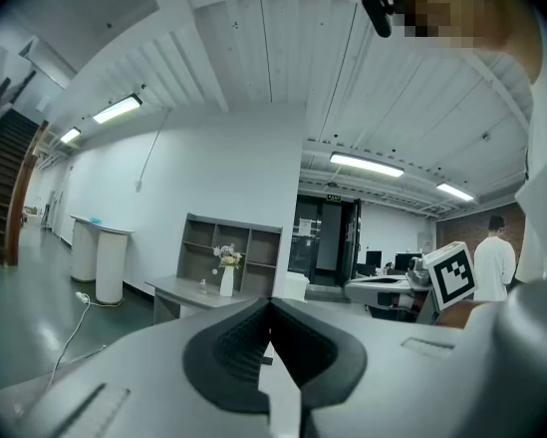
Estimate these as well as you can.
Depth to pixel x=155, y=184, please. Give it in metres.
=> 1.49 metres
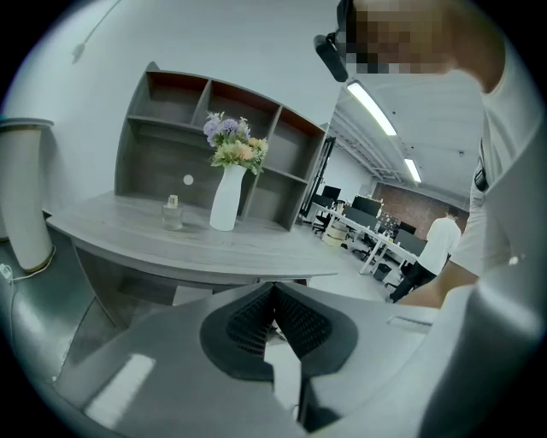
Depth to pixel x=289, y=230, please. Give it in metres.
=> 0.68 metres
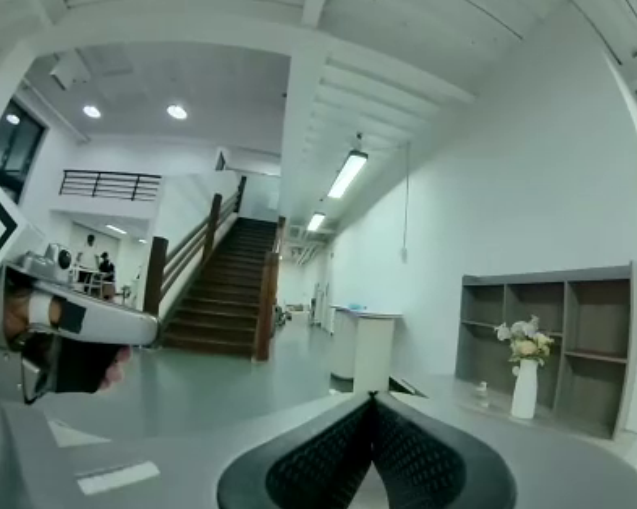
Depth to pixel x=235, y=412, please. Give it in metres.
=> 1.46 metres
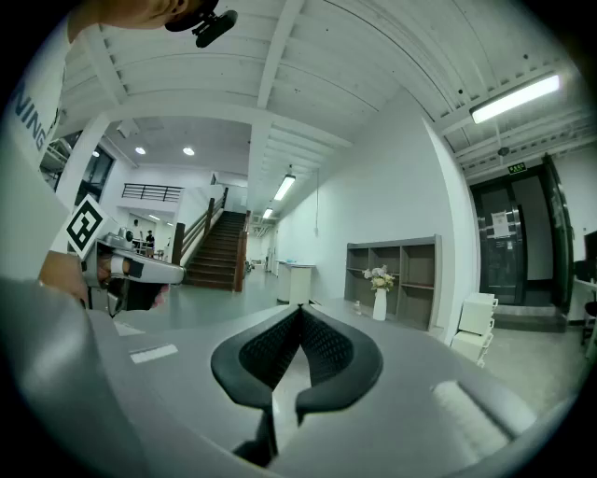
Depth to pixel x=234, y=111, please. Give it in metres.
=> 1.21 metres
